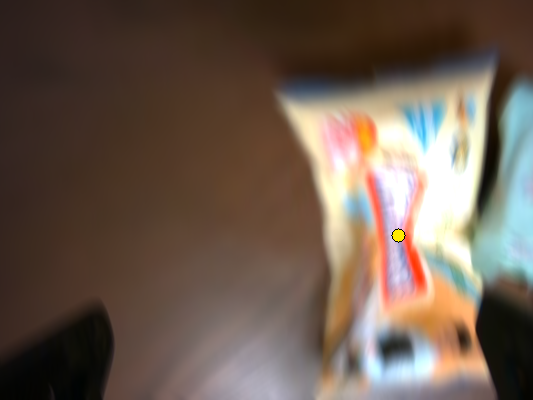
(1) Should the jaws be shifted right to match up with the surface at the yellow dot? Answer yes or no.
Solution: Yes
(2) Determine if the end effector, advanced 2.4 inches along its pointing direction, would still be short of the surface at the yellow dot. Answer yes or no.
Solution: Yes
